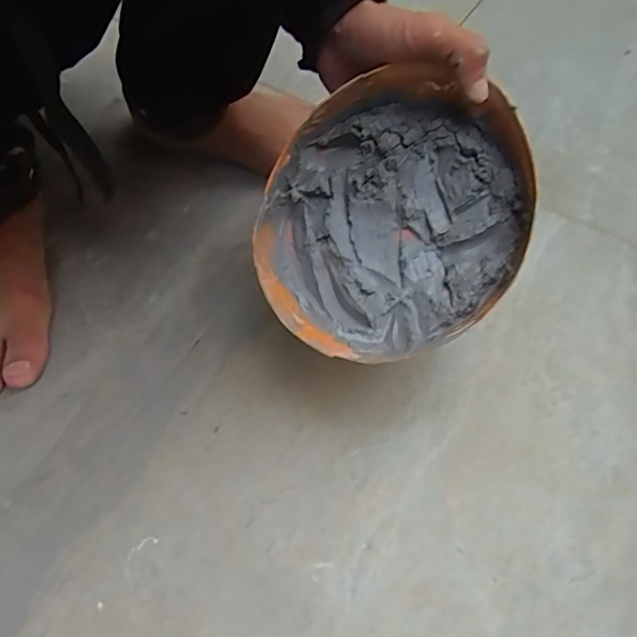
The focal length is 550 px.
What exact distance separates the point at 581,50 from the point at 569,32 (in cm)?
3.9

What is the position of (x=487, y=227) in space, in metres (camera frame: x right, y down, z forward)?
(0.112, -0.060, 0.360)

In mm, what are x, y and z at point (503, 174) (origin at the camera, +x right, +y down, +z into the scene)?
(120, -93, 354)

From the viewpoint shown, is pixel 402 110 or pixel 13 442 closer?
pixel 402 110

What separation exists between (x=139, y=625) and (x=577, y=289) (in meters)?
0.436

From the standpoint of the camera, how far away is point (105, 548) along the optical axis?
38.1cm

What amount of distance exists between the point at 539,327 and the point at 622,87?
1.088 feet

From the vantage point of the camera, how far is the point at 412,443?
16.39 inches

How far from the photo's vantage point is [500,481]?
403mm

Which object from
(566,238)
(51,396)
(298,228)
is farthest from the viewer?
(566,238)

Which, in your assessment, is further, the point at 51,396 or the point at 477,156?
the point at 51,396

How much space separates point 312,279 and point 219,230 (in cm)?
15.7

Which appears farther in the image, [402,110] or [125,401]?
[125,401]

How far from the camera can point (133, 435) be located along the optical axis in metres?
0.420

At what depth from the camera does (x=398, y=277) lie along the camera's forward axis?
377 mm

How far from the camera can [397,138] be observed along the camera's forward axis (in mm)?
366

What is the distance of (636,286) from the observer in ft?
1.579

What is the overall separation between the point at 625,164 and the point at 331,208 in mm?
355

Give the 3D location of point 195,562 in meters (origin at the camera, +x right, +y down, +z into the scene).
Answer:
(-0.085, 0.169, 0.377)

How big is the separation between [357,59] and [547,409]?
0.970ft

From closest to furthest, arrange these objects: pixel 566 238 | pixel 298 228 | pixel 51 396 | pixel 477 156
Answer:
pixel 477 156 < pixel 298 228 < pixel 51 396 < pixel 566 238

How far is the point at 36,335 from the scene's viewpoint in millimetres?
438

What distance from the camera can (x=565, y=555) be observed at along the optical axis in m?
0.376
